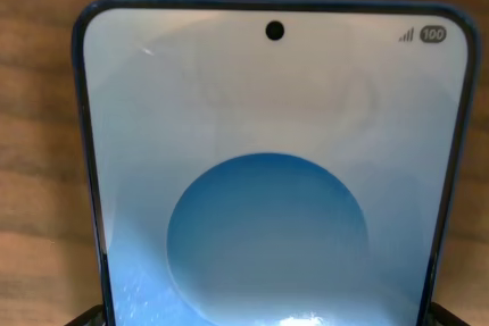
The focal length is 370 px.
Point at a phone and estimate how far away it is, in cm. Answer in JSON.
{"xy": [273, 109], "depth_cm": 7.2}
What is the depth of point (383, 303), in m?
0.085
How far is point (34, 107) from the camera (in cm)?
8.0
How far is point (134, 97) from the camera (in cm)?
7.1
